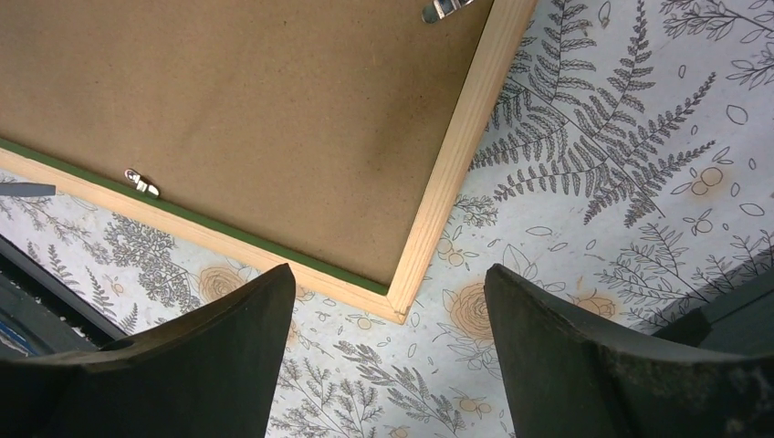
Check which is nearer my gripper tips — the metal clip @ [143, 186] or the green strip. -> green strip
